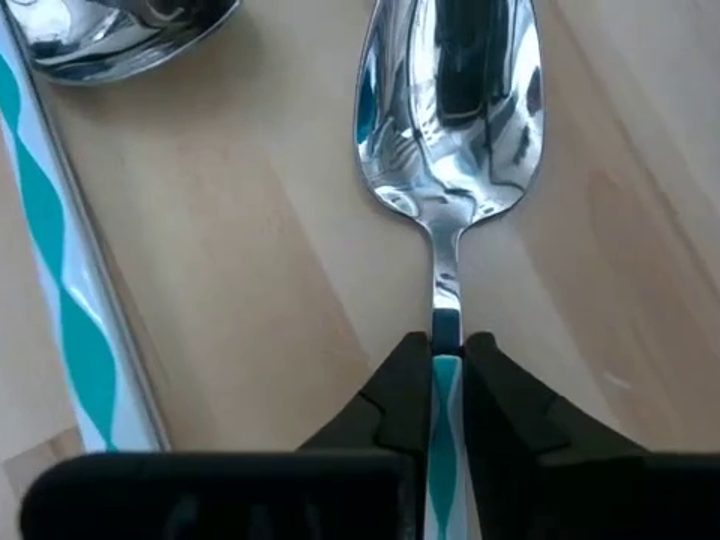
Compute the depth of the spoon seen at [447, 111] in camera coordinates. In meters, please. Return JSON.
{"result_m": 0.105}
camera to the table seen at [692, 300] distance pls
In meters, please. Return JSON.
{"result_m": 0.106}
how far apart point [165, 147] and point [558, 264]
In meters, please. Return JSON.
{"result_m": 0.098}
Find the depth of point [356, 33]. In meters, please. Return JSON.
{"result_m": 0.118}
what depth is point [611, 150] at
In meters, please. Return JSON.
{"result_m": 0.110}
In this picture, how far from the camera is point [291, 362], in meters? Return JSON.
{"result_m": 0.114}
